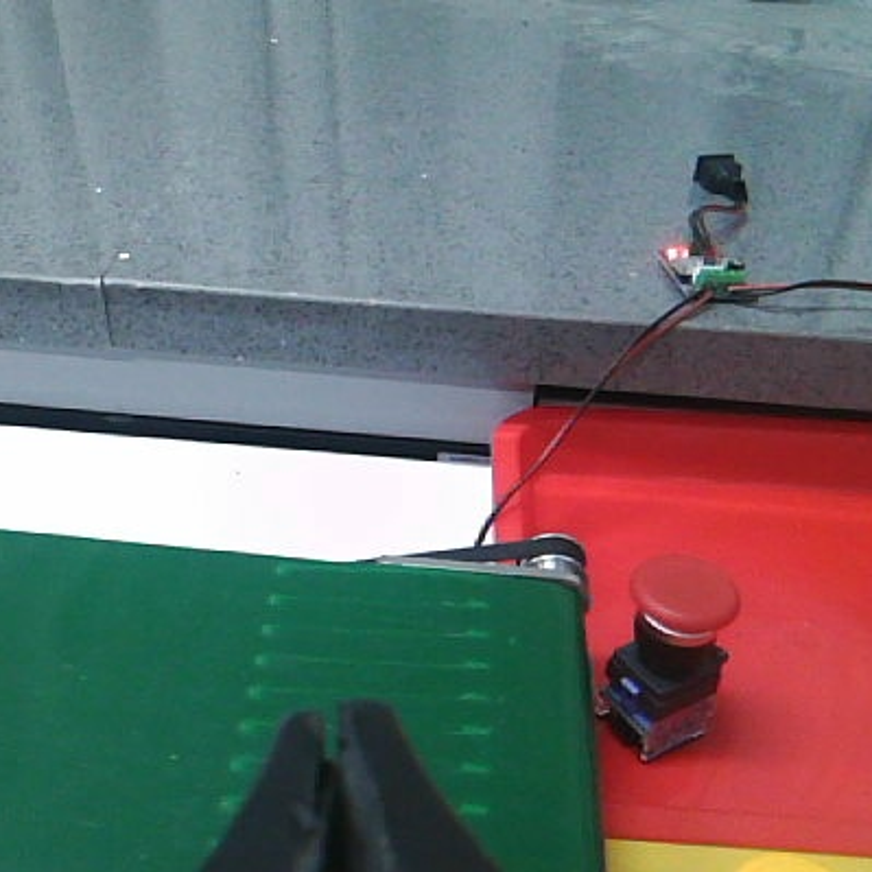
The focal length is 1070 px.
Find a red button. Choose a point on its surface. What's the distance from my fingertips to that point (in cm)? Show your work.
Where the fingertips would meet: at (353, 794), depth ~ 11.7 cm
Red button: at (689, 595), depth ~ 38.3 cm
Forward = object depth - fingertip depth = 38.3 - 11.7 = 26.6 cm
Right of the fingertips ~ 12.6 cm
Down from the fingertips ~ 0.2 cm
Total distance = sqrt(forward**2 + right**2 + down**2) = sqrt(26.6**2 + 12.6**2 + 0.2**2) = 29.4 cm
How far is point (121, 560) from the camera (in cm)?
40.7
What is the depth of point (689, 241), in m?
0.557
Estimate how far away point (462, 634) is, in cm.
37.8
